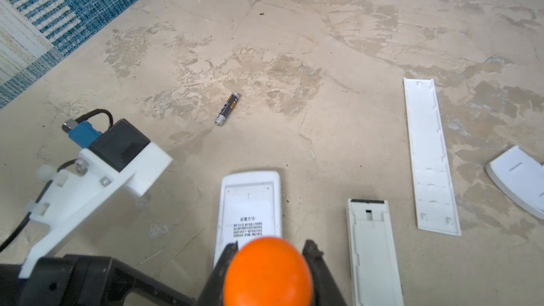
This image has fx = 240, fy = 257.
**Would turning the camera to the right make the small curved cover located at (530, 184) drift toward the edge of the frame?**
No.

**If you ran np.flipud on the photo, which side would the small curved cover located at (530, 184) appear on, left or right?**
Right.

